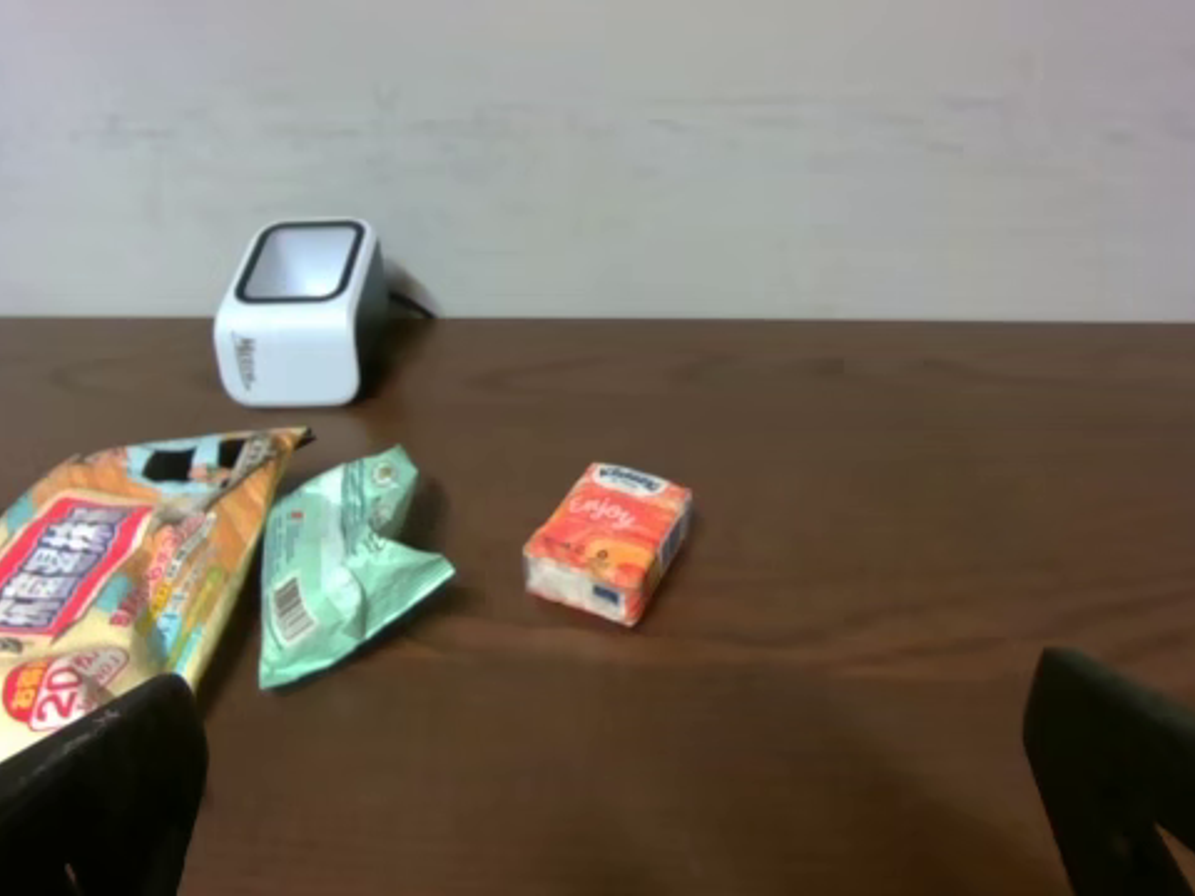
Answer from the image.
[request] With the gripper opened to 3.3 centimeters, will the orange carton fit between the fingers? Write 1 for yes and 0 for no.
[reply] 0
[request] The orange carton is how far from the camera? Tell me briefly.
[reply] Somewhere near 33.0 centimeters.
